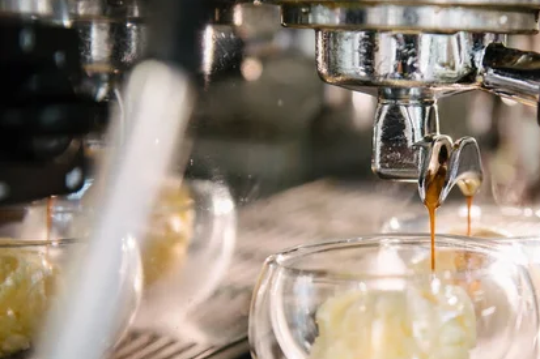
the second glass cup @ (394, 340) camera depth: 41 cm
camera range to the glass cup rim @ (392, 238): 47 cm
depth reading for the point at (415, 89): 45 cm
distance camera to the point at (262, 337): 43 cm
depth of the point at (141, 191): 43 cm
the point at (340, 342) distance to camera: 42 cm
